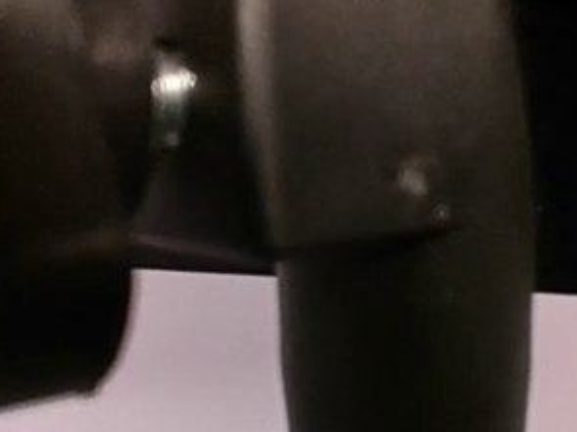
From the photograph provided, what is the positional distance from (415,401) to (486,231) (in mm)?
14

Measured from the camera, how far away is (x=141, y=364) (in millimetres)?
547

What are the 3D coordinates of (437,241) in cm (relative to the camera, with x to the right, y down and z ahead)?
(1.1, 0.2, 4.7)

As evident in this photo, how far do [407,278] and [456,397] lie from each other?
1.1cm

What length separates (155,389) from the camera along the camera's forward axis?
550 millimetres

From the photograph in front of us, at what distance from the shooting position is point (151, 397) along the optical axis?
550 mm

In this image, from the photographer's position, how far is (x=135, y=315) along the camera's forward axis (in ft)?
1.787

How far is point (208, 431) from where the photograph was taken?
56.1cm

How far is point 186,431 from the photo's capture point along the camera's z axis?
557mm

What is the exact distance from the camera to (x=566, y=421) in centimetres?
63.4

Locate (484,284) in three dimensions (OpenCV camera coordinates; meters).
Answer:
(0.015, 0.005, 0.048)

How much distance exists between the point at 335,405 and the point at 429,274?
0.044 ft

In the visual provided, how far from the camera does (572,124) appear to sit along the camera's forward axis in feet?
0.238

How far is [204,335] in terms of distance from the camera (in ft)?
1.823

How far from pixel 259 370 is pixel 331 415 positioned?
529 mm

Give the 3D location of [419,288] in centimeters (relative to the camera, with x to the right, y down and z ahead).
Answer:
(1.0, 0.5, 4.8)
